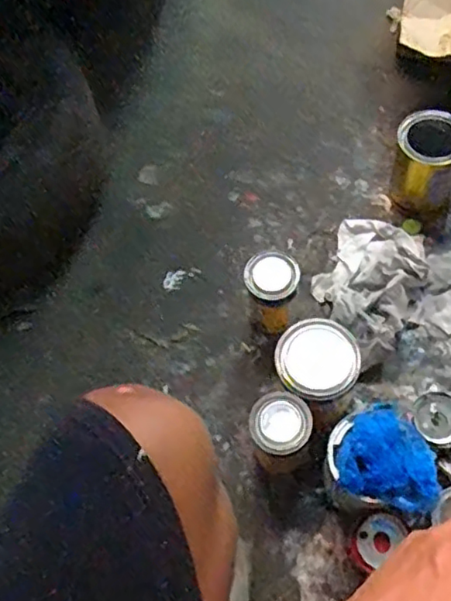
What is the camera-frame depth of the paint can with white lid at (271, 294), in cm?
88.8
